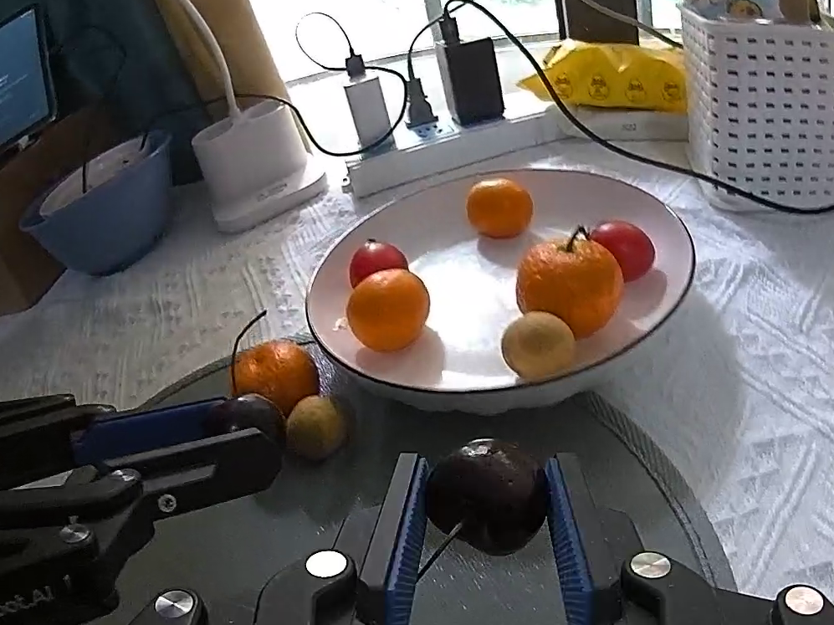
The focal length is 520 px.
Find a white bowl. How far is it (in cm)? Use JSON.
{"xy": [457, 368], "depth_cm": 21.3}
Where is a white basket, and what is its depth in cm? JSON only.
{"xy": [773, 92], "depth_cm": 22.3}
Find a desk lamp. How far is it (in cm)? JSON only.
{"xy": [257, 164], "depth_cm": 38.9}
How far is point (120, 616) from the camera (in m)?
0.147
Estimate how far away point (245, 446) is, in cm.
13.3
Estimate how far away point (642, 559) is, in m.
0.079
